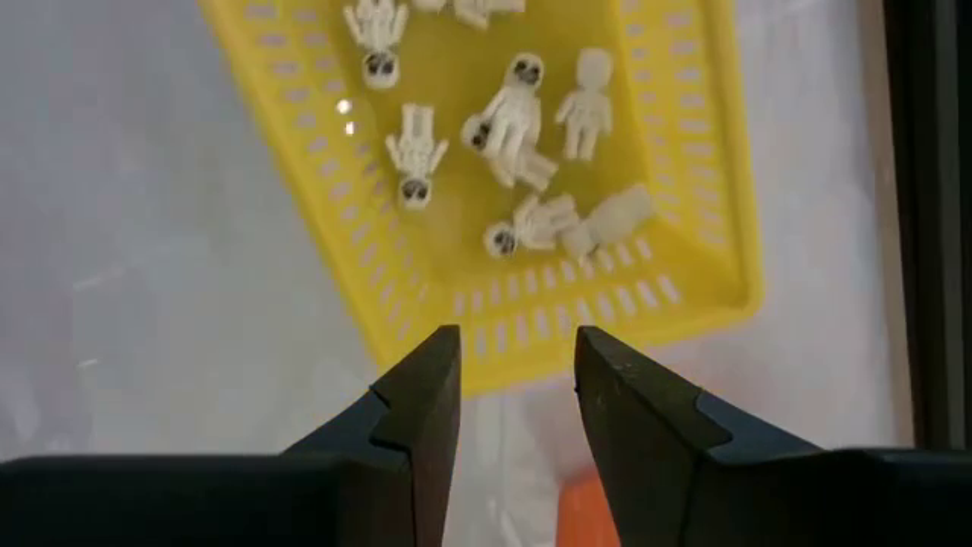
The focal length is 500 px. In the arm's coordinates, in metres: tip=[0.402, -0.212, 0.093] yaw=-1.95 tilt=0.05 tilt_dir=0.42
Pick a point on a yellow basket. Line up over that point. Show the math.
Yellow basket: at (662, 287)
Spot straight below the gripper: (520, 253)
Offset right in the image ≈ 0.044 m
Offset up in the image ≈ -0.003 m
Image right, in the arm's axes = (cos(yaw), sin(yaw)) = (cos(-1.95), sin(-1.95)) = (-0.370, -0.929)
Image up, in the arm's axes = (-sin(yaw), cos(yaw)) = (0.929, -0.370)
Move = offset right × image right + offset up × image up = 0.044 × (-0.370, -0.929) + (-0.003) × (0.929, -0.370) = (-0.019, -0.040) m
New position = tip + move = (0.402, -0.212) + (-0.019, -0.040) = (0.383, -0.252) m
Distance to move = √((-0.019)² + (-0.040)²) = 0.044 m
Lined up already (within 0.02 m)? 0.044 ≥ 0.02, so no
